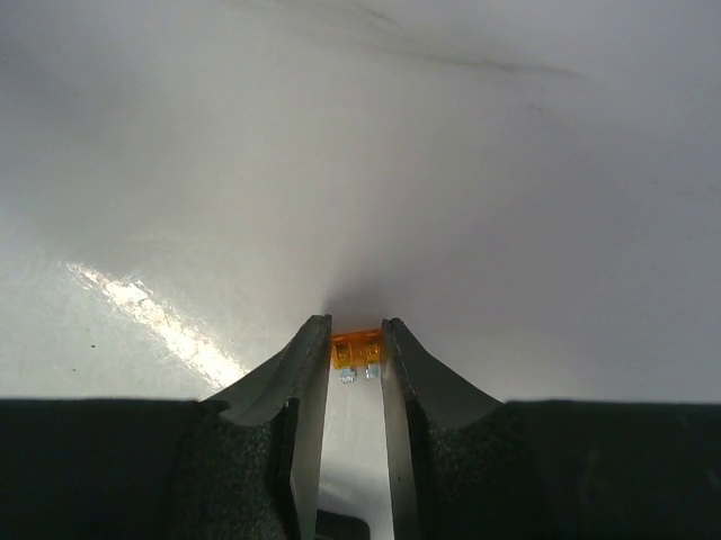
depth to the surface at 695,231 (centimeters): 14.6
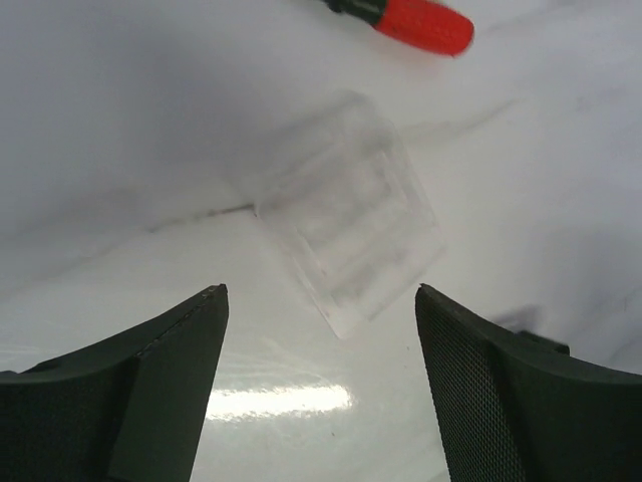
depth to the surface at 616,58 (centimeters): 30.3
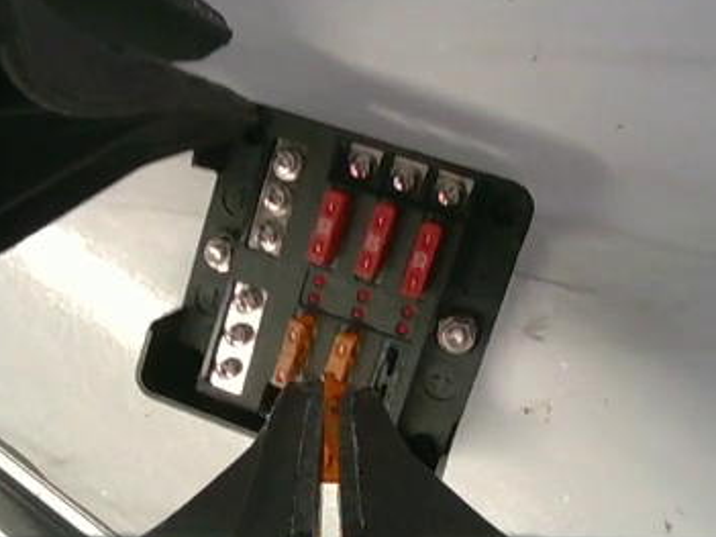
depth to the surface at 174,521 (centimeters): 8.2
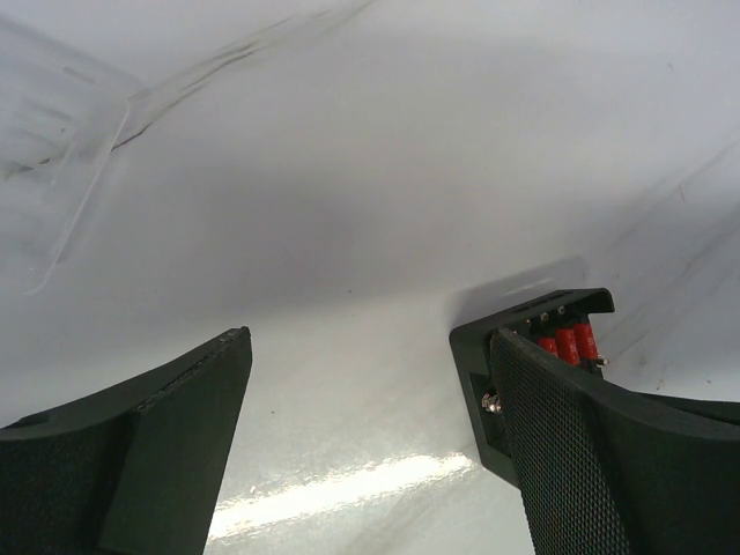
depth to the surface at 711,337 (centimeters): 31.7
